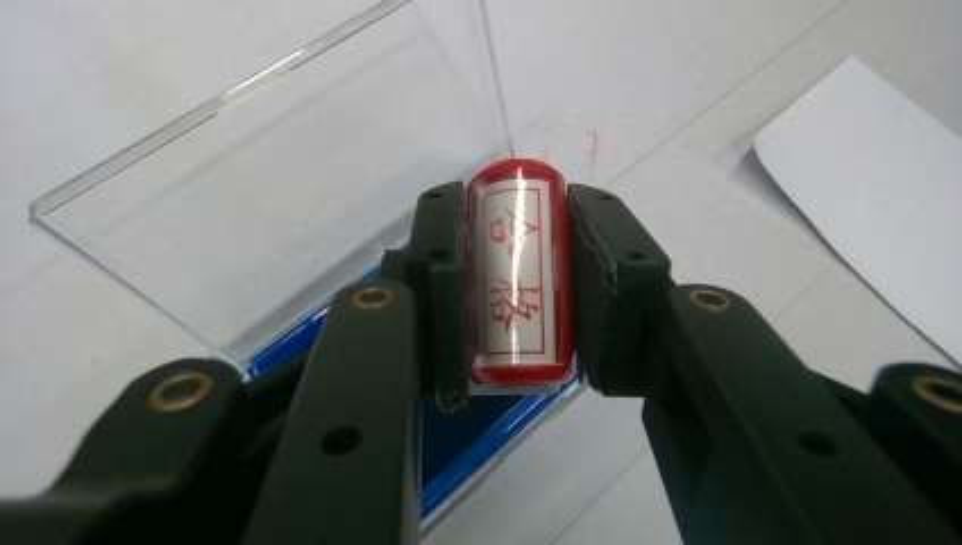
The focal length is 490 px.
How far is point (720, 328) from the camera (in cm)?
7.3
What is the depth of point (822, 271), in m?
0.220
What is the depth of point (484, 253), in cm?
10.4
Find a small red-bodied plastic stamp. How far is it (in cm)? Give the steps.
Location: (518, 275)
Endpoints: (514, 159), (523, 384)
Apparent span = sqrt((523 - 514)^2 + (384 - 159)^2) = 225 px
Actual span ≈ 4.7 cm
Depth = focal length * actual span / apparent span = 490 * 4.7 / 225 = 10.2 cm
